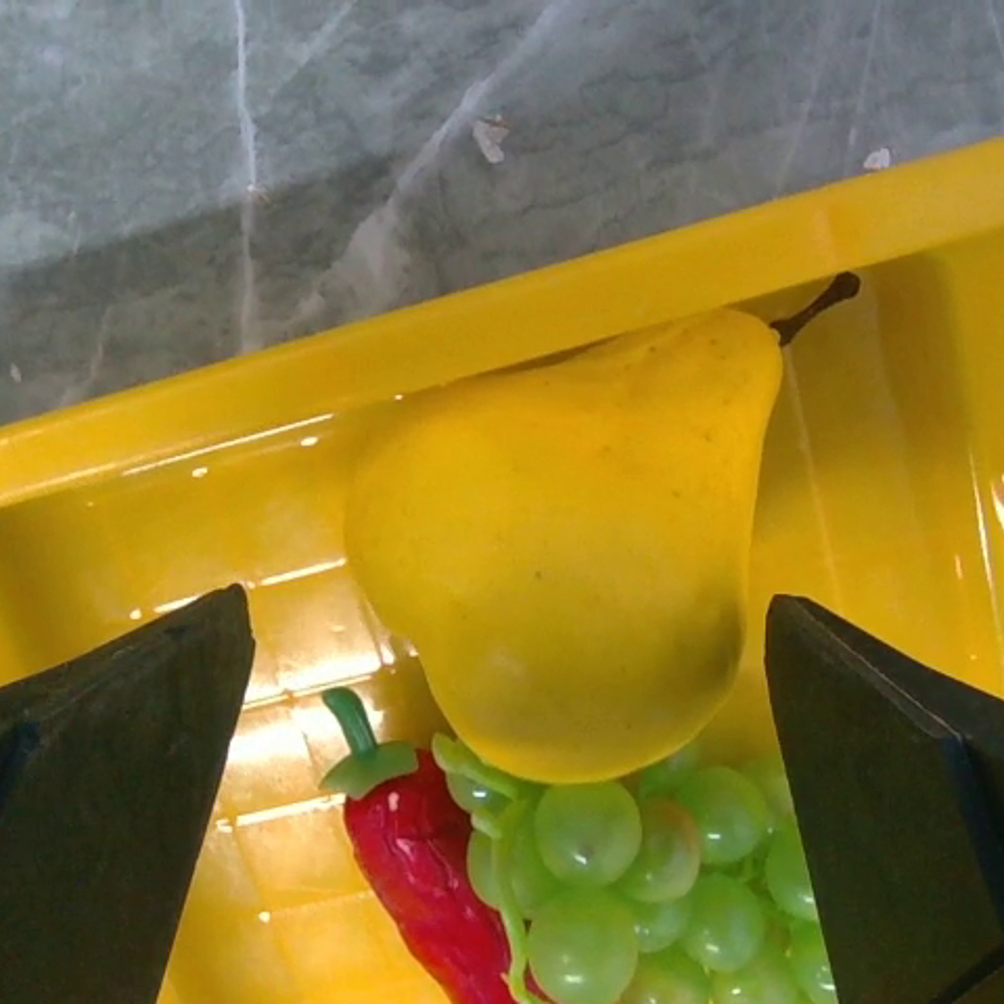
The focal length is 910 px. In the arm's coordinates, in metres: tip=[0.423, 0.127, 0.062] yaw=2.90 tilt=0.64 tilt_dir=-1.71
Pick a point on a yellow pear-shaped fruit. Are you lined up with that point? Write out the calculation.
Yellow pear-shaped fruit: pixel (563, 544)
Going straight down, the gripper lands at: (508, 611)
Error right in the image: about 0.010 m
Error up in the image: about 0.016 m
Image right, in the arm's axes = (cos(yaw), sin(yaw)) = (cos(2.90), sin(2.90)) = (-0.971, 0.239)
Image up, in the arm's axes = (-sin(yaw), cos(yaw)) = (-0.239, -0.971)
Move = error right * image right + error up * image up = 0.010 * (-0.971, 0.239) + 0.016 * (-0.239, -0.971) = (-0.014, -0.013) m
Goal = tip + move = (0.423, 0.127) + (-0.014, -0.013) = (0.409, 0.114) m
Length of the move = sqrt((-0.014)^2 + (-0.013)^2) = 0.019 m
Lined up (within 0.02 m)? 0.019 < 0.02, so yes
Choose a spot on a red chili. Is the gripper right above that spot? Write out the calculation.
Red chili: pixel (425, 881)
Going straight down, the gripper lands at: (508, 611)
Error right in the image: about -0.020 m
Error up in the image: about -0.068 m
Image right, in the arm's axes = (cos(yaw), sin(yaw)) = (cos(2.90), sin(2.90)) = (-0.971, 0.239)
Image up, in the arm's axes = (-sin(yaw), cos(yaw)) = (-0.239, -0.971)
Move = error right * image right + error up * image up = -0.020 * (-0.971, 0.239) + (-0.068) * (-0.239, -0.971) = (0.036, 0.061) m
Goal = tip + move = (0.423, 0.127) + (0.036, 0.061) = (0.459, 0.188) m
Length of the move = sqrt(0.036^2 + 0.061^2) = 0.071 m
Lined up (within 0.02 m)? 0.071 >= 0.02, so no
